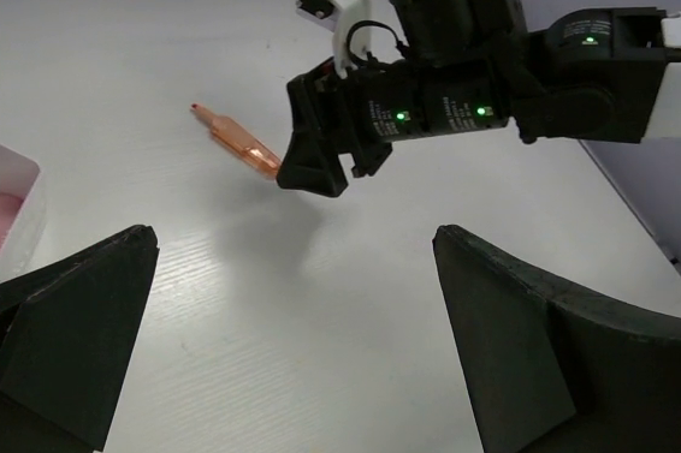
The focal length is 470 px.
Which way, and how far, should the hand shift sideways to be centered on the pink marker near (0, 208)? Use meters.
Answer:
0.24m left, roughly.
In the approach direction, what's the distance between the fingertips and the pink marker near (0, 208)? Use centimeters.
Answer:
Still 14cm.
